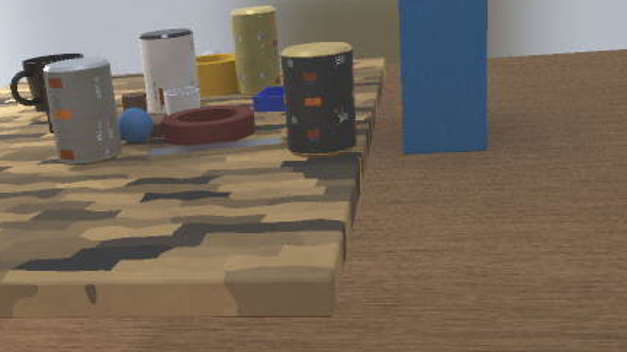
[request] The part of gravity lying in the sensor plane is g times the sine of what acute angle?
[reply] 74°
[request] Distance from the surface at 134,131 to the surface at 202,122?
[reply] 8.3 cm
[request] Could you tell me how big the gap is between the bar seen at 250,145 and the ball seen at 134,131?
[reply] 5.1 cm
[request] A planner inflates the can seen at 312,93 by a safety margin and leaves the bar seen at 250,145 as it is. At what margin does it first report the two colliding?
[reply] 1.2 cm
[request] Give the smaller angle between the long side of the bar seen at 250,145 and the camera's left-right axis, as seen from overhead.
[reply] 6°
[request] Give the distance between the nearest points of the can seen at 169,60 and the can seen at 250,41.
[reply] 8.3 cm
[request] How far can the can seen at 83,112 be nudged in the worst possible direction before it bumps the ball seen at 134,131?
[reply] 1.4 cm
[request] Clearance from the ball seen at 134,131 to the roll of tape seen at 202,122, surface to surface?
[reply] 1.2 cm
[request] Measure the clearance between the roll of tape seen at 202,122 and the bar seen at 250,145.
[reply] 2.0 cm
